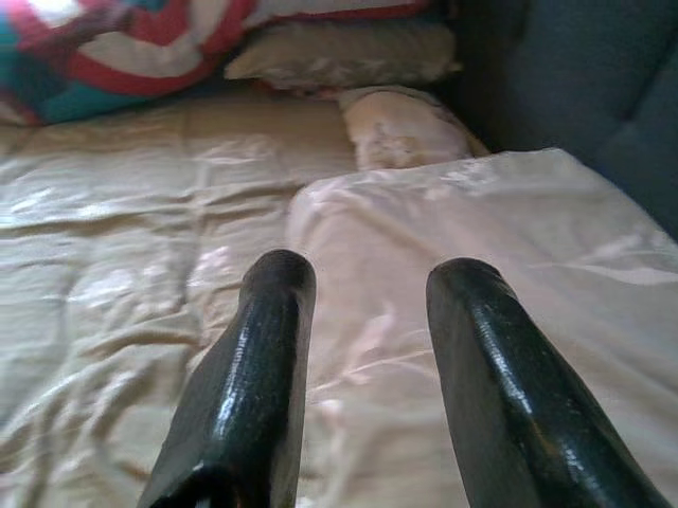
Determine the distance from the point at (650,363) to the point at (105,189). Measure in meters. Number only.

0.720

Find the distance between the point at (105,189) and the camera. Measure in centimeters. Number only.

66.8

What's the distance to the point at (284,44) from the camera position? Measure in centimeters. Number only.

77.4

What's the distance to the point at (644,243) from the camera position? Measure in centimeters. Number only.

40.4

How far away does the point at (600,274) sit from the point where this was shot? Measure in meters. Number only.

0.380

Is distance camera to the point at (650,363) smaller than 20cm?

no

